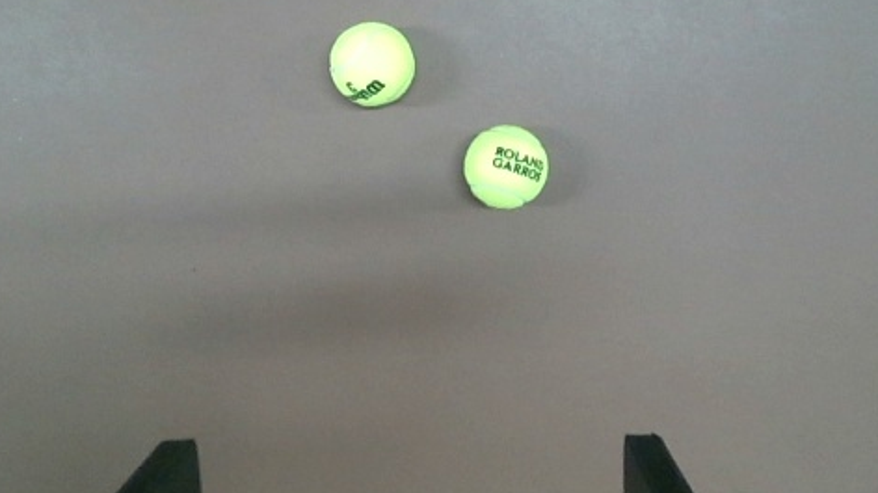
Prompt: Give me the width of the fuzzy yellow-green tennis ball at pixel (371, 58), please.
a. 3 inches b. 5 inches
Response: a

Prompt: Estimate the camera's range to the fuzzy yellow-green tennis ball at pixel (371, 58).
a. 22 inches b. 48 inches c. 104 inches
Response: a

